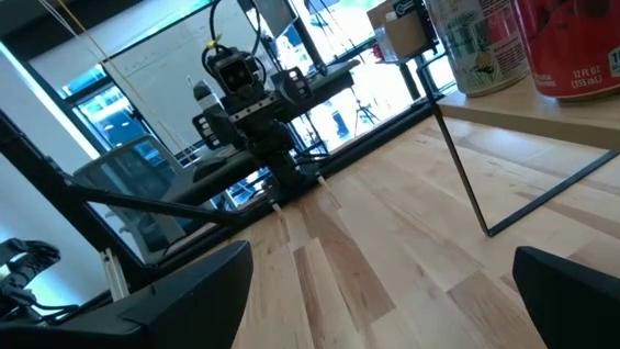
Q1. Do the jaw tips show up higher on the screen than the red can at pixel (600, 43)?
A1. no

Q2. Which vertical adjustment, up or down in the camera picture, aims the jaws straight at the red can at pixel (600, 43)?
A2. up

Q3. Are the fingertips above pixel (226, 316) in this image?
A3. yes

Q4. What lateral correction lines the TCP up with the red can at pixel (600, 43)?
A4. right by 10.1 cm

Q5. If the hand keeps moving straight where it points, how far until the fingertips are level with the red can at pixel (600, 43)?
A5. approximately 8.1 cm

